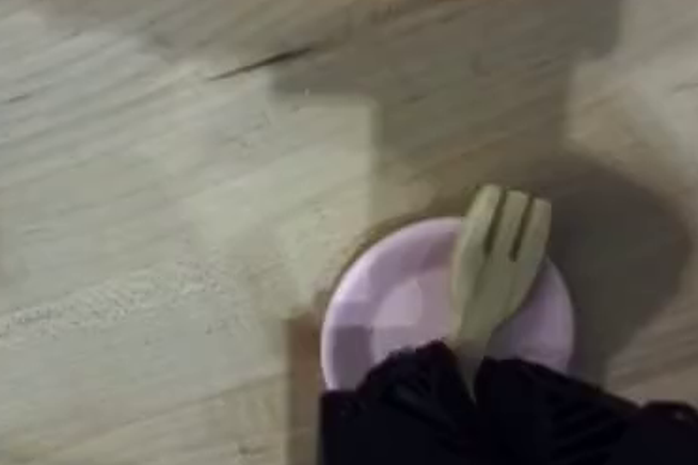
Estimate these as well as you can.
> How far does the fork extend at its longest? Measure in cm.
around 5.1cm
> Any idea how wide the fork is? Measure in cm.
around 2.4cm
